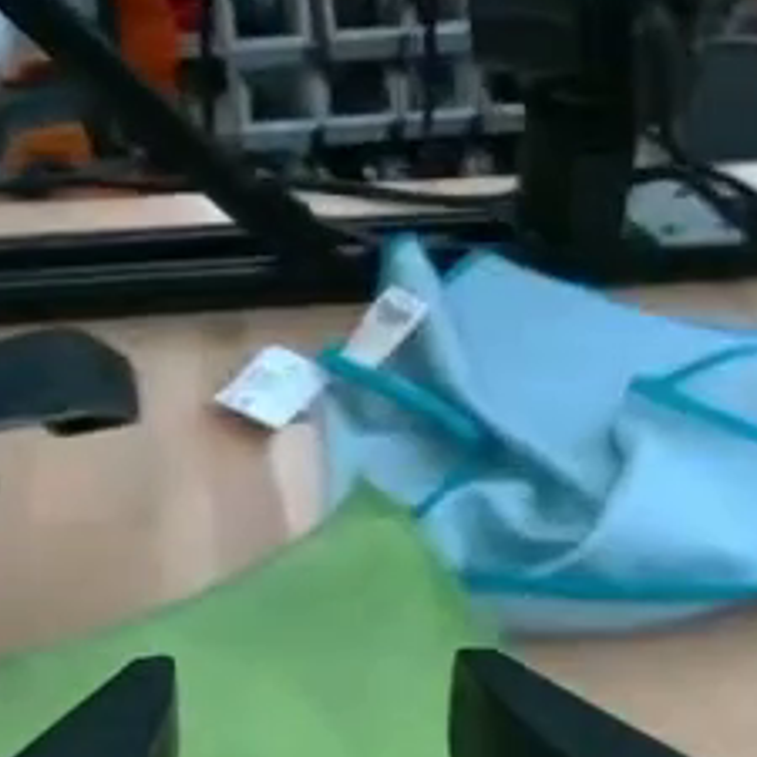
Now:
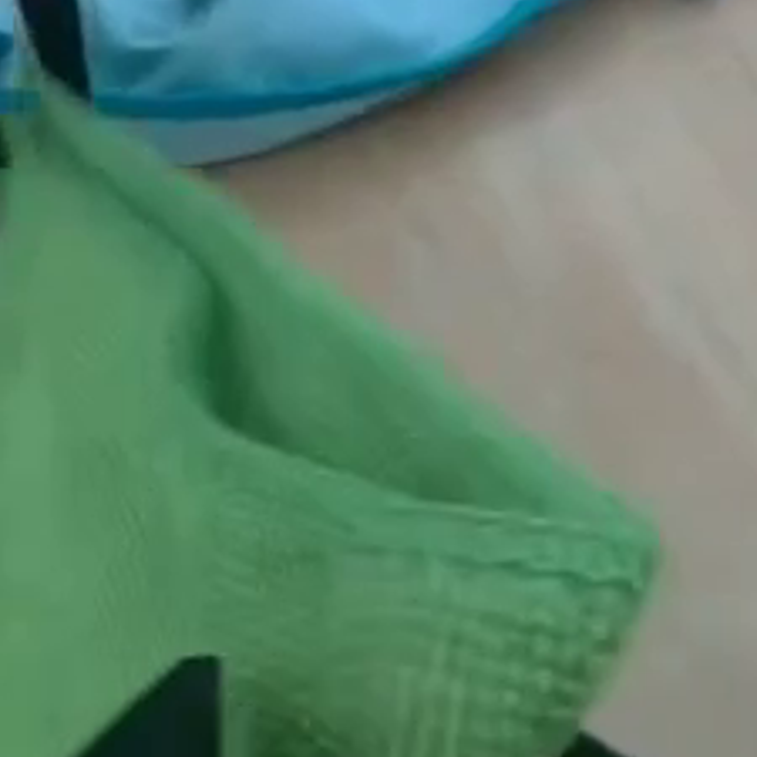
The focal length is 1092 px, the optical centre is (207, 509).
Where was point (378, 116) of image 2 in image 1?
[713, 616]
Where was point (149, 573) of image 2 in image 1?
out of view
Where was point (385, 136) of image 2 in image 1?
[723, 633]
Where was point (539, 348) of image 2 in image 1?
out of view
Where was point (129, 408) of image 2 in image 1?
out of view
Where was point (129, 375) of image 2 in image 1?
out of view
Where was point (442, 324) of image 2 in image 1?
out of view
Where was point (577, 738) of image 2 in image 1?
on the gripper
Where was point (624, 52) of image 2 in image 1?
out of view
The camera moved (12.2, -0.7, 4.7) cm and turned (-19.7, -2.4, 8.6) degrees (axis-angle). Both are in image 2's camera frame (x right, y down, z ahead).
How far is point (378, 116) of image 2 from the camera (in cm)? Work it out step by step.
Match in image 1: (713, 616)
Lens distortion: small
With the camera's turn undone = (713, 616) rotated by (19.7, 2.4, -8.6) degrees = (773, 147)
Parallax in x = 773 - 378 = 395 px
Pixels from centre = 773 - 207 = 566 px
Depth = (focal length · move right - pixels from centre · move ahead) / parallax = (1092 · 12.2 - 566 · 4.7) / 395 = (13322.4 - 2660.2) / 395 = 10662.2 / 395 = 27.0 cm
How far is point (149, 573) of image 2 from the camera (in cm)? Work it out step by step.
Match in image 1: out of view, so can't triangulate
Estimated depth ≈ 17.3 cm
